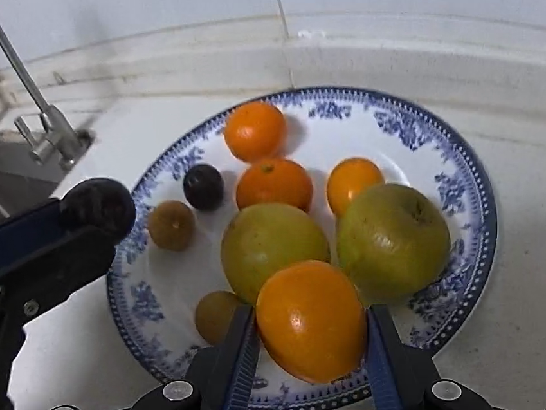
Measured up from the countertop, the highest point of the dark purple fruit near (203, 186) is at 0.024 metres.
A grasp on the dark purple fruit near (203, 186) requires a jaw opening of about 0.025 metres.
